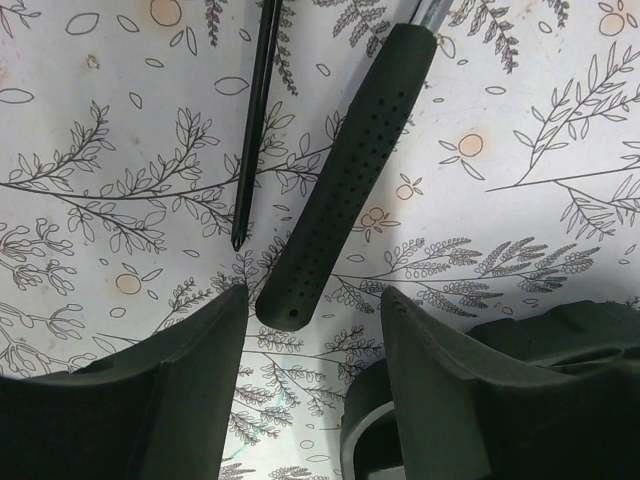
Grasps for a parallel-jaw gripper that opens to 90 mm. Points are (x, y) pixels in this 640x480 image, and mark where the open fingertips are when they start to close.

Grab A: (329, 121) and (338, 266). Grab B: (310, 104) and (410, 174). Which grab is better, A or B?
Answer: B

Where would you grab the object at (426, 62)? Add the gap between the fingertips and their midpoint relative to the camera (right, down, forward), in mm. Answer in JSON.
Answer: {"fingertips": [[285, 166], [391, 213]], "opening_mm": 41, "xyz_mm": [6, -19, 134]}

